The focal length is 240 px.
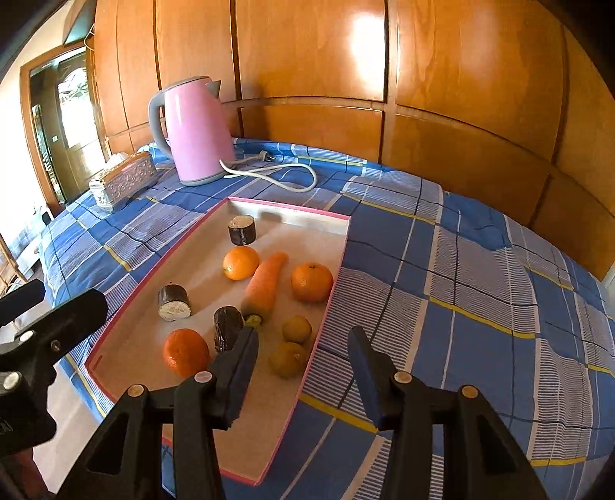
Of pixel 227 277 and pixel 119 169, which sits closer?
pixel 227 277

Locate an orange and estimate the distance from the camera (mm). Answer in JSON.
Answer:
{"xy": [185, 352], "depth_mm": 156}

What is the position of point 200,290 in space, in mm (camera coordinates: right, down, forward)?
(-112, 24, 243)

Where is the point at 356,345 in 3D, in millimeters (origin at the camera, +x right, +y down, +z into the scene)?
(24, 35, 101)

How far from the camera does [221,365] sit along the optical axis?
3.36 inches

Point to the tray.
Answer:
(338, 246)

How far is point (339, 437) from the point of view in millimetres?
141

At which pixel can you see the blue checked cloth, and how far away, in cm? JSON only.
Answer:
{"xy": [461, 269], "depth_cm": 26.8}

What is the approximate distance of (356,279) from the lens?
25.7cm

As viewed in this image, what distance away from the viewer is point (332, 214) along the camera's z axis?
0.987 ft

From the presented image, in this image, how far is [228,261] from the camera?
0.24 m

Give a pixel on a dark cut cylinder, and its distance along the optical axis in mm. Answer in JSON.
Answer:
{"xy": [227, 327], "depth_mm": 167}

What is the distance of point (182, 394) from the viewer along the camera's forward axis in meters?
0.06

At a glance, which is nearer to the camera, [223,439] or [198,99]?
[223,439]

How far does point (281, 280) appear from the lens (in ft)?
0.83

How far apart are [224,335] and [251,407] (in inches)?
2.41

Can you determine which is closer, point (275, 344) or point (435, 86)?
point (275, 344)

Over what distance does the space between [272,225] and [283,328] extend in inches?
6.81

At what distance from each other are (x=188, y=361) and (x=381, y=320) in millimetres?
177

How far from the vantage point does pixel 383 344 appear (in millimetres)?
200

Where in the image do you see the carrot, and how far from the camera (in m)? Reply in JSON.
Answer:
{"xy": [265, 285], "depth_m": 0.219}

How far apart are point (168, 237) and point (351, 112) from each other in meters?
0.43
